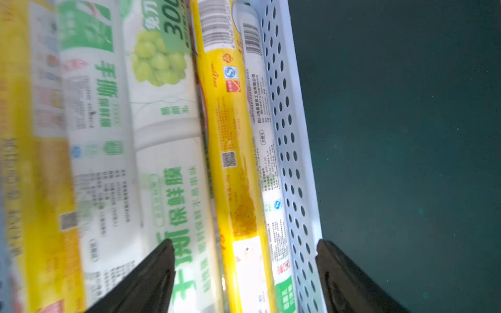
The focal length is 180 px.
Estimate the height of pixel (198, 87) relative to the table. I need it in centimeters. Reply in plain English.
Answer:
Measured up from the table, pixel (198, 87) is at 6.9 cm.
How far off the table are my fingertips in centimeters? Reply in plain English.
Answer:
The tool tip's height over the table is 11.3 cm.
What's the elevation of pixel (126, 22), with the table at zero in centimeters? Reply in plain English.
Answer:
Relative to the table, the height of pixel (126, 22) is 8.5 cm.
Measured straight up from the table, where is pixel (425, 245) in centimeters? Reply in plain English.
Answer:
Measured up from the table, pixel (425, 245) is at 0.0 cm.
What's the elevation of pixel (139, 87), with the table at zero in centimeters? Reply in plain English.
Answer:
Pixel (139, 87) is 8.8 cm above the table.
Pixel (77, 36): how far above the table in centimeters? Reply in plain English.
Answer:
Pixel (77, 36) is 8.4 cm above the table.
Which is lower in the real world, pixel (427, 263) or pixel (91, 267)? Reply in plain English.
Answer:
Of pixel (427, 263) and pixel (91, 267), pixel (427, 263) is lower.
